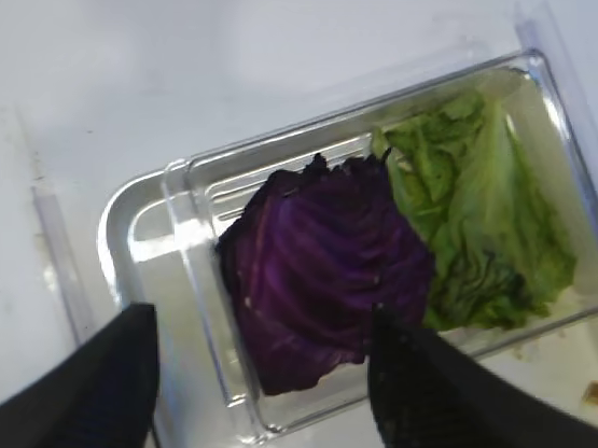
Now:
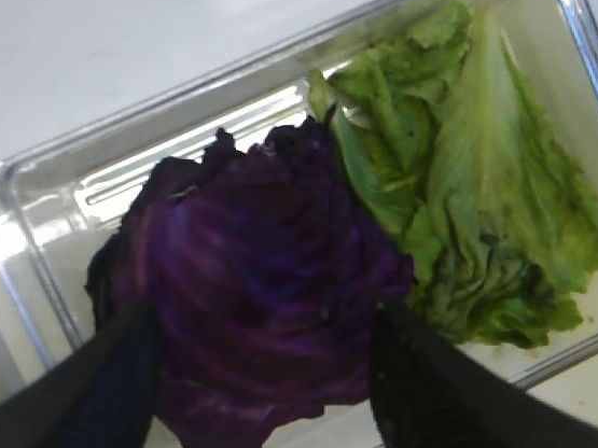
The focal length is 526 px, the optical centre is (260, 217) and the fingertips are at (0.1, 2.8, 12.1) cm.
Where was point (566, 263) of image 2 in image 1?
[543, 281]
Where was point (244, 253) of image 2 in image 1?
[326, 234]
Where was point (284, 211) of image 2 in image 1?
[354, 211]
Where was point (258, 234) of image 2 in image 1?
[336, 223]
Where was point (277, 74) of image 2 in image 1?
[351, 127]
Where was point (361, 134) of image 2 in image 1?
[404, 174]
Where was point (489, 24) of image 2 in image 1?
[497, 108]
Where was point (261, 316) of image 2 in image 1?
[334, 277]
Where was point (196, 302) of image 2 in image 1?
[291, 263]
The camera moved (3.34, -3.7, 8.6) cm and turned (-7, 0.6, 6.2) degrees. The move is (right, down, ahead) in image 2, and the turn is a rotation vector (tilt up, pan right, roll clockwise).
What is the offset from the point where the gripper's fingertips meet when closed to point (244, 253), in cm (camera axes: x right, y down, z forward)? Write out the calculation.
Match in image 1: (326, 234)
Lens distortion: small
With the camera's turn undone = (326, 234) rotated by (7, -0.6, -6.2) degrees = (319, 163)
Shift in y = 163 − 253 = -90 px
Pixels from centre = 163 − 217 = -54 px
Depth = (focal length × move down − pixels from centre × move ahead) ÷ shift = (526 × (-3.7) − (-54) × 8.6) ÷ (-90) = (-1946.2 − (-464.4)) ÷ (-90) = -1481.8 ÷ (-90) = 16.5 cm
Right of the camera = (x − centre x) × depth ÷ focal length = (244 − 260) × 16.5 ÷ 526 = -0.5 cm
Down from the camera = (y − centre y) × depth ÷ focal length = (253 − 217) × 16.5 ÷ 526 = 1.1 cm
Offset = (right, down, depth) − fingertips = (-0.5, 1.1, 16.5) − (0.1, 2.8, 12.1) = (-0.6, -1.7, 4.4) cm
Between the fingers? no
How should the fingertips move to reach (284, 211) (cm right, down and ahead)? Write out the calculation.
Match in image 1: (354, 211)
Lens distortion: small
With the camera's turn undone = (354, 211) rotated by (7, -0.6, -6.2) degrees = (345, 137)
Shift in y = 137 − 211 = -74 px
Pixels from centre = 137 − 217 = -80 px
Depth = (focal length × move down − pixels from centre × move ahead) ÷ shift = (526 × (-3.7) − (-80) × 8.6) ÷ (-74) = (-1946.2 − (-688)) ÷ (-74) = -1258.2 ÷ (-74) = 17.0 cm
Right of the camera = (x − centre x) × depth ÷ focal length = (284 − 260) × 17.0 ÷ 526 = 0.8 cm
Down from the camera = (y − centre y) × depth ÷ focal length = (211 − 217) × 17.0 ÷ 526 = -0.2 cm
Offset = (right, down, depth) − fingertips = (0.8, -0.2, 17.0) − (0.1, 2.8, 12.1) = (0.7, -3.0, 4.9) cm
Between the fingers? no
